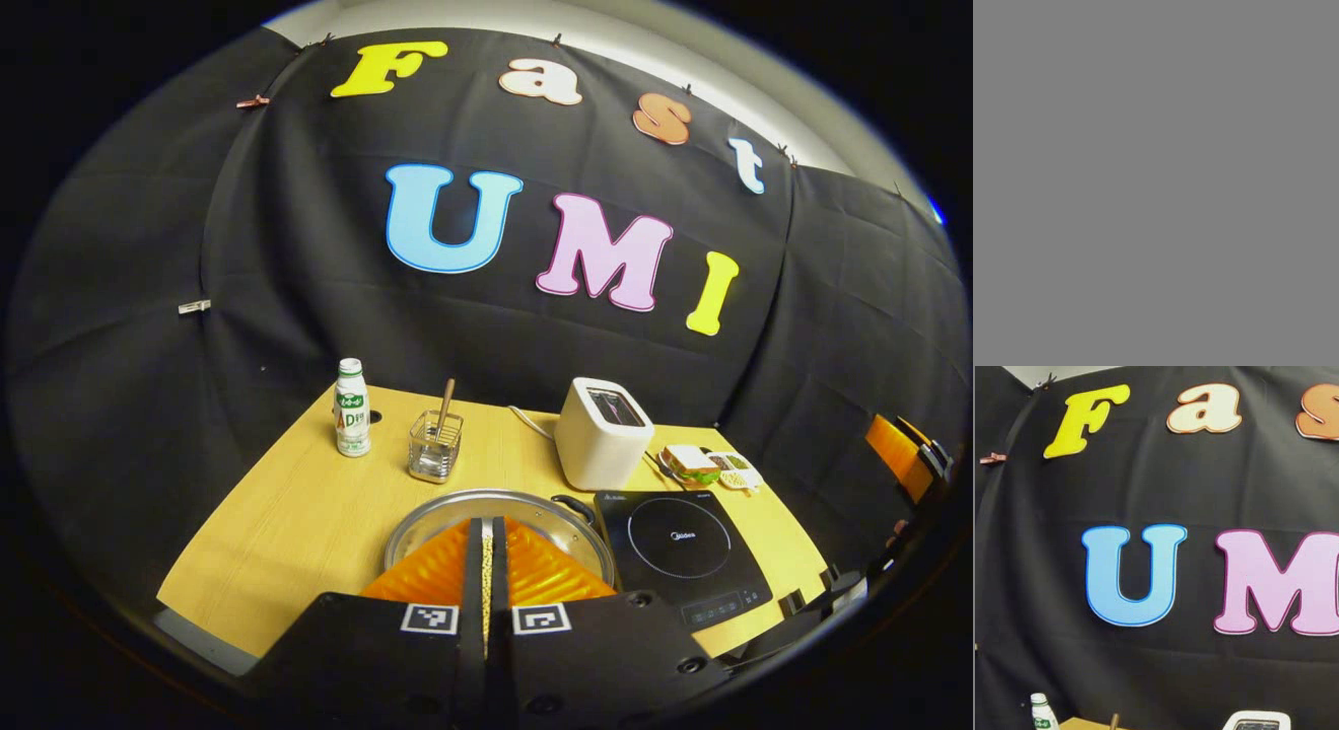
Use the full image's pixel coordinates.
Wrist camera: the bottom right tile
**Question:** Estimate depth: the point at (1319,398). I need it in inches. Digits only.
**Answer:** 37.3

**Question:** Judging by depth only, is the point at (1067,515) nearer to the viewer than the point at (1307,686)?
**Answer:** no

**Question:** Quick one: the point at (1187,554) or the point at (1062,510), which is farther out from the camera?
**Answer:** point at (1062,510)

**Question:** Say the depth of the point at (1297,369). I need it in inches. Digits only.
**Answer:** 39.5

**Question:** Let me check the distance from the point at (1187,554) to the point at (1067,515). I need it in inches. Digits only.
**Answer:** 17.6

